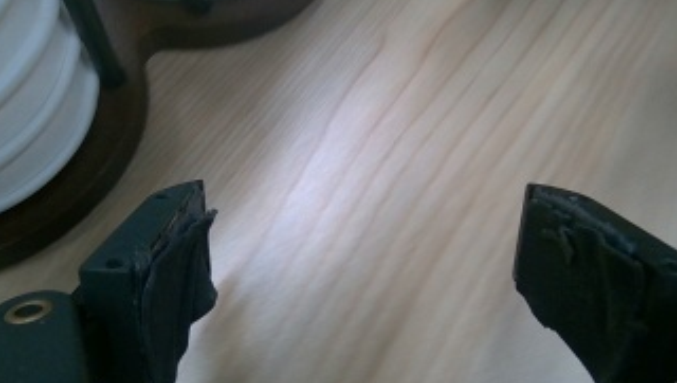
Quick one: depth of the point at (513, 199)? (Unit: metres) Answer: about 0.153 m
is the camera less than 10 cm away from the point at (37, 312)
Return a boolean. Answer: true
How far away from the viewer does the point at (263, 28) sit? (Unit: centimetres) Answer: about 16.5 cm
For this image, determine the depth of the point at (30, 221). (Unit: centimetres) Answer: about 11.3 cm
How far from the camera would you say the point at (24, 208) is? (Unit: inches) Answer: about 4.5 in
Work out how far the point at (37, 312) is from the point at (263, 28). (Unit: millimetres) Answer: about 130 mm
